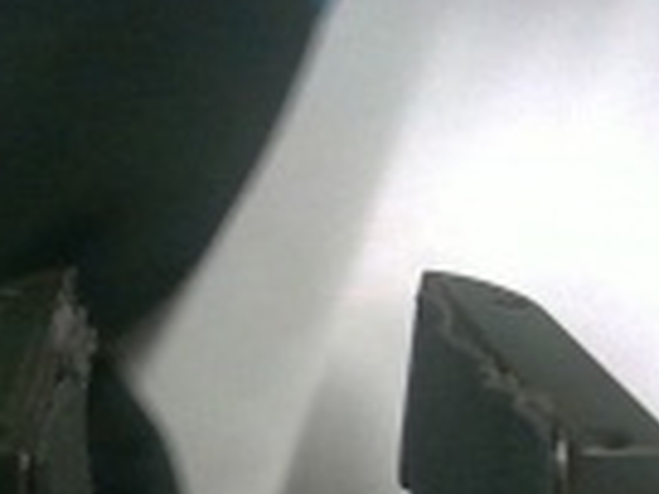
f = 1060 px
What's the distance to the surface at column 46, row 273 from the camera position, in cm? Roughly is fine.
10 cm
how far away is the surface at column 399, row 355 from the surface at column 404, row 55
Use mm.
44 mm
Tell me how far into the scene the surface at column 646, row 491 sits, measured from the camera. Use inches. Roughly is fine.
3 in
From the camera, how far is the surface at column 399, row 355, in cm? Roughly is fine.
13 cm
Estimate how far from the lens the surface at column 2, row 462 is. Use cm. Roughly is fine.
7 cm
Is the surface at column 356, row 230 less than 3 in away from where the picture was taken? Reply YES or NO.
NO
